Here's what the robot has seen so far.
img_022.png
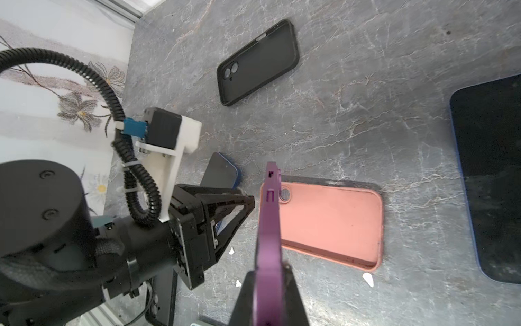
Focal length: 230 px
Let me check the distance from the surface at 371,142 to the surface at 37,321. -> 30.3 cm
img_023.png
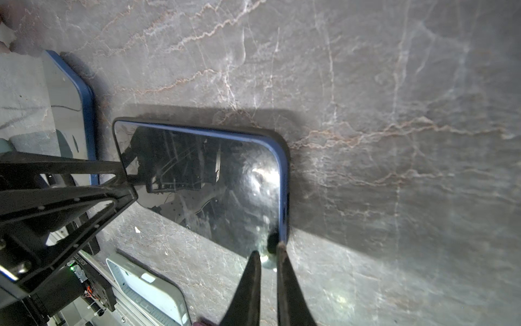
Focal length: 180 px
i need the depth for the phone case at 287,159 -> 9.5 cm
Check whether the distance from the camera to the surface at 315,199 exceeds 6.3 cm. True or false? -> true
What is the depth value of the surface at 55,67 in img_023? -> 16.4 cm
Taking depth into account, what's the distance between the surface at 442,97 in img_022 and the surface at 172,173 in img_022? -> 25.8 cm
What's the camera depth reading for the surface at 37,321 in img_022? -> 16.6 cm
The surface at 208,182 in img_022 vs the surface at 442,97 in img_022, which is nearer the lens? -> the surface at 442,97 in img_022
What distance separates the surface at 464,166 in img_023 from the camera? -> 6.6 cm
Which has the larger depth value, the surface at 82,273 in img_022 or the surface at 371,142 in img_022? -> the surface at 371,142 in img_022
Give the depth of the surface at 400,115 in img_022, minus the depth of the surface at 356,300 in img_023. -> 12.7 cm
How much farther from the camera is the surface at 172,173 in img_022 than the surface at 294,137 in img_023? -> 12.2 cm
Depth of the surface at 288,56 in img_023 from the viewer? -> 8.2 cm
